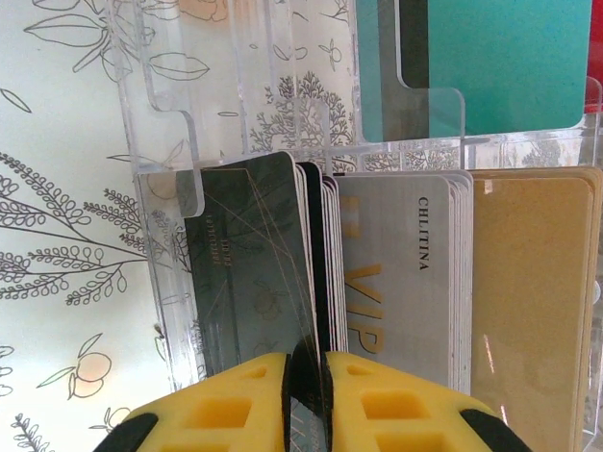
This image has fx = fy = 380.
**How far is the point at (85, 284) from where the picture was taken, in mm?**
~107 mm

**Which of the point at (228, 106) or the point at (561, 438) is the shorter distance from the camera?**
the point at (561, 438)

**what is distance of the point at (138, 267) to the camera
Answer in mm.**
~117 mm

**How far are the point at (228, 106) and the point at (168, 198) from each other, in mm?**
~38 mm

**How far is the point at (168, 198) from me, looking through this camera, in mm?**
~121 mm

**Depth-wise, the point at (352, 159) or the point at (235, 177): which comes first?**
the point at (235, 177)

